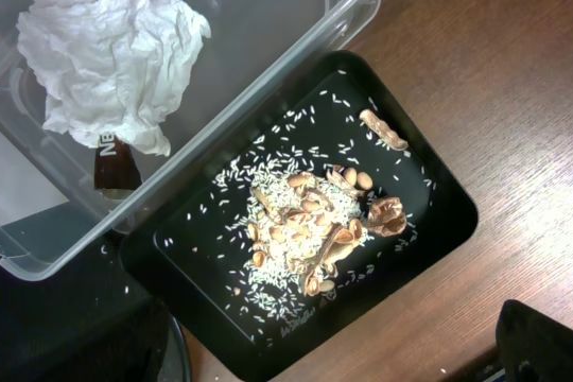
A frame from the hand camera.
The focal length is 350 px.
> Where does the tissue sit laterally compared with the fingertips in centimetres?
It comes to 15.5 cm to the left.
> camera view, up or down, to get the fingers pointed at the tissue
Needs to go up.
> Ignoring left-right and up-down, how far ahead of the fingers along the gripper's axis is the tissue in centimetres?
Around 18.6 cm to go.
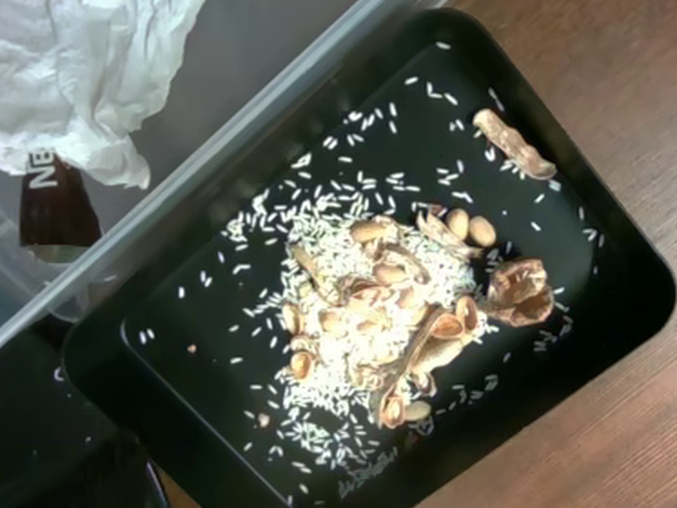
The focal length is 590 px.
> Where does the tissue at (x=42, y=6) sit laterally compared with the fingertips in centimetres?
It comes to 15.7 cm to the left.
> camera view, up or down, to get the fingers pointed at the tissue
Needs to go up.
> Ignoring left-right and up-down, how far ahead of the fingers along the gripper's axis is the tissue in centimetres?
Around 18.6 cm to go.
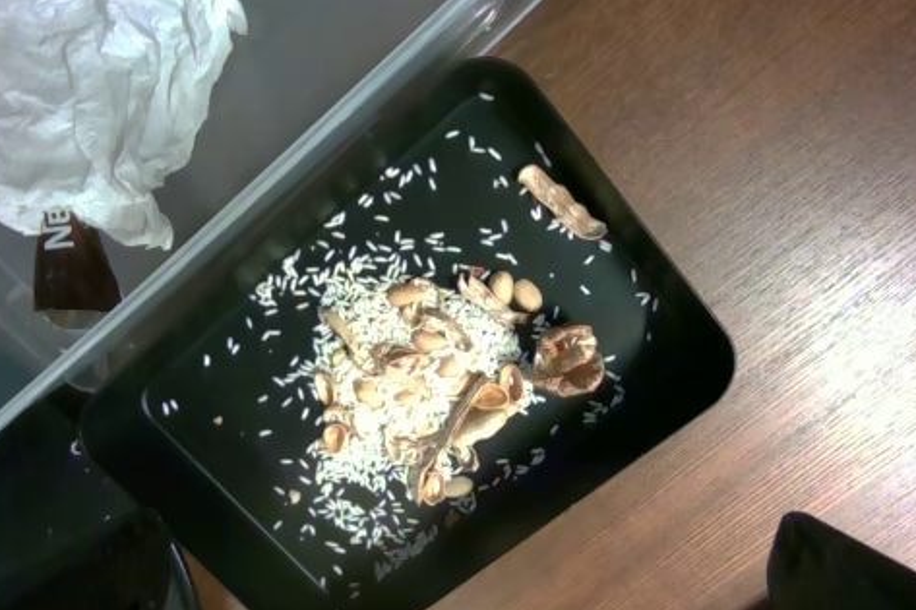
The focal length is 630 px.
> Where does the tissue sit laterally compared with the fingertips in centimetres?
It comes to 15.7 cm to the left.
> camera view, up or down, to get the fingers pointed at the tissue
Needs to go up.
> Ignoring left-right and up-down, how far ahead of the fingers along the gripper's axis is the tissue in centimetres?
Around 18.5 cm to go.
